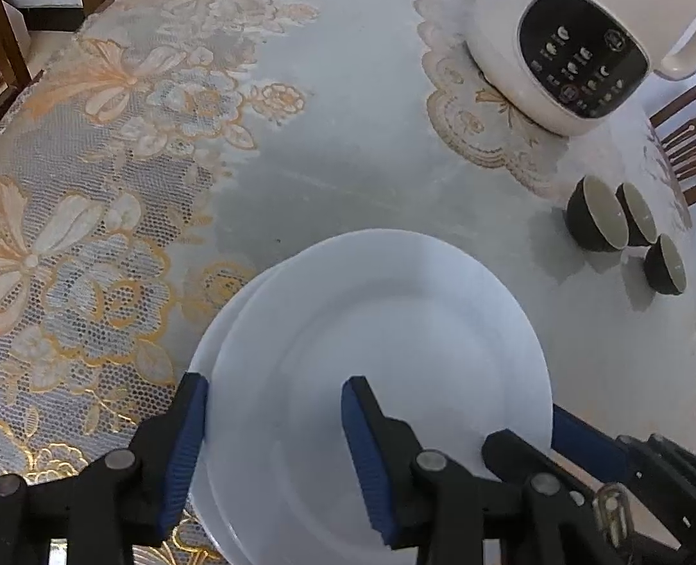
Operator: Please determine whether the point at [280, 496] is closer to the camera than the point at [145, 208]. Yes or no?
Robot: Yes
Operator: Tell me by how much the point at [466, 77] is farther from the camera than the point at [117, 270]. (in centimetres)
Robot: Approx. 15.1 centimetres
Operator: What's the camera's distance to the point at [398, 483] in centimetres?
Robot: Approx. 7.7 centimetres
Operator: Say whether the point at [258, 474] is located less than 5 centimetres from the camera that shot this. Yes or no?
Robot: No
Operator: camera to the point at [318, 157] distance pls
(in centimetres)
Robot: Approx. 20.3 centimetres
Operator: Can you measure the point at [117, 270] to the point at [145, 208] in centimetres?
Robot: Approx. 3.3 centimetres
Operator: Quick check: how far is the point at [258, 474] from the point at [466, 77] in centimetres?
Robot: Approx. 32.7 centimetres
